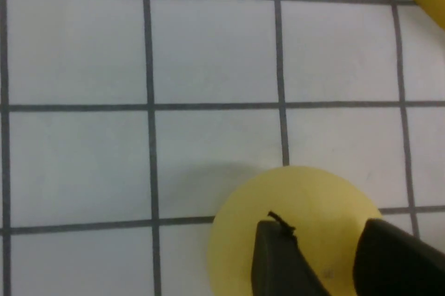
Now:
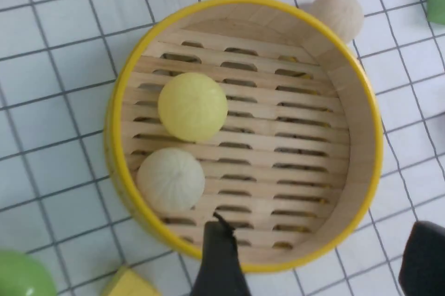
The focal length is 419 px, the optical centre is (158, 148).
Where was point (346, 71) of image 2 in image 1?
out of view
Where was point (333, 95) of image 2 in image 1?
out of view
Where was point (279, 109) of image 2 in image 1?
out of view
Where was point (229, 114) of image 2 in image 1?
out of view
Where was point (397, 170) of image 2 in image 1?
out of view
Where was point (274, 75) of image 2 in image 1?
out of view
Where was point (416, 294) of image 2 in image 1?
on the gripper
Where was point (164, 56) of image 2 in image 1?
out of view
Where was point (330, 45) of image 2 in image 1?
out of view
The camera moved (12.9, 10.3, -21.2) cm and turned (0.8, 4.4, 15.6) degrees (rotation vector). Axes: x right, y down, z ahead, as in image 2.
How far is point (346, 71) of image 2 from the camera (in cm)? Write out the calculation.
In image 1: out of view, so can't triangulate
Depth: about 35.2 cm
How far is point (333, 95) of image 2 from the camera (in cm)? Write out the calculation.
In image 1: out of view, so can't triangulate
Depth: about 37.3 cm
